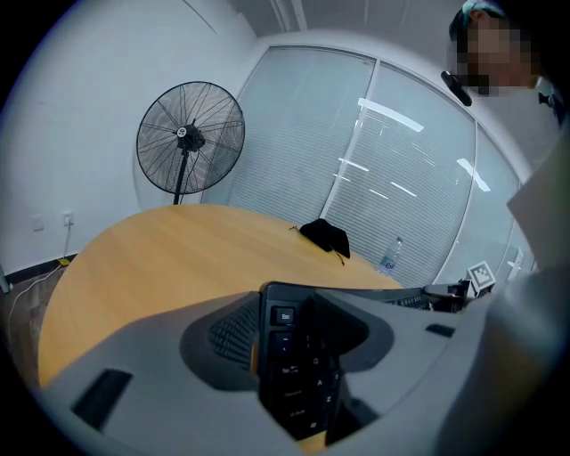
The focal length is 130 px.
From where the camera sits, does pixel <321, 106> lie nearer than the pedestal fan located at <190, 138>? No.
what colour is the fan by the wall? the fan is black.
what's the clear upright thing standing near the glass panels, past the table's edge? a plastic bottle
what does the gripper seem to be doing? gripping or handling a keyboard
